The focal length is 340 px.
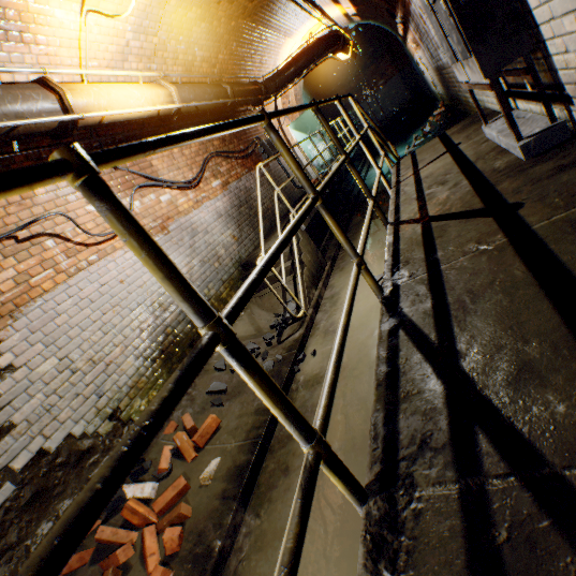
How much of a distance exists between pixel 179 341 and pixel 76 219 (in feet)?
6.56

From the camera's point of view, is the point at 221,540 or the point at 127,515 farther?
the point at 127,515

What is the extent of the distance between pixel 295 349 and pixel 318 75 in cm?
1783

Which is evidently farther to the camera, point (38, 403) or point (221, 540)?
point (38, 403)

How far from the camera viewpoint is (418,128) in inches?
511

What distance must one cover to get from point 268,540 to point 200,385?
224 centimetres

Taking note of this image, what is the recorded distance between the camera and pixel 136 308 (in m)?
4.44

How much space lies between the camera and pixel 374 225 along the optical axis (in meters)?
6.85

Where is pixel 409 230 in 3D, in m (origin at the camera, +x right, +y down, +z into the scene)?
(0.96, -0.46, 2.69)

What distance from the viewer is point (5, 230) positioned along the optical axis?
3512 mm

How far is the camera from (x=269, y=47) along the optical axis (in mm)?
9200

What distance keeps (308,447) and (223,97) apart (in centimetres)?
702

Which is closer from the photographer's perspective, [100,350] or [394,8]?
[100,350]

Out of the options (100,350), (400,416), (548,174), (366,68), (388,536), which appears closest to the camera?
(388,536)

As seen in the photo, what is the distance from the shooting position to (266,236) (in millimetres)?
7675

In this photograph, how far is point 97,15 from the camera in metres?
4.08

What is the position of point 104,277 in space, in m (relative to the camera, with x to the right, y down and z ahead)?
(-2.25, -0.14, 4.25)

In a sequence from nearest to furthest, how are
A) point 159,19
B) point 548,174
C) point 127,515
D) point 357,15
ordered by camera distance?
1. point 548,174
2. point 127,515
3. point 159,19
4. point 357,15

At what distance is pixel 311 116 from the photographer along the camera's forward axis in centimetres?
1230

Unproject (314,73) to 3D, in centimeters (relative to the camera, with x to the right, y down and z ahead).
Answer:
(140, -1117, 1751)

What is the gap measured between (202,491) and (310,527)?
1187 millimetres

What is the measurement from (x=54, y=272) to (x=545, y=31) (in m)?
4.62

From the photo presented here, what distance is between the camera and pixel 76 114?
3.50 meters
